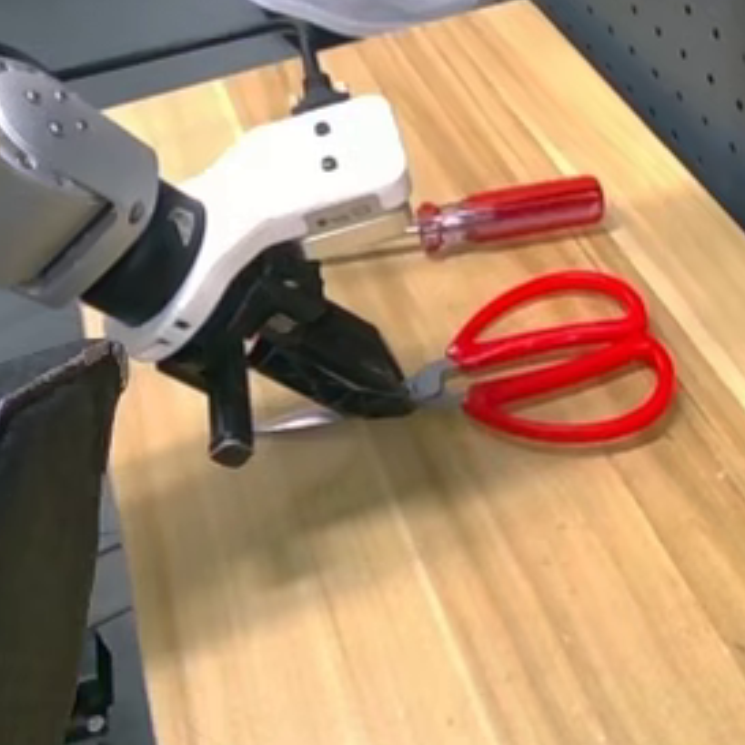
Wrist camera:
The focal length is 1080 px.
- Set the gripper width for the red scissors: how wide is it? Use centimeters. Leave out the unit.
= 8.6
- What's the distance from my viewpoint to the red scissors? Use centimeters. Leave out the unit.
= 43.2
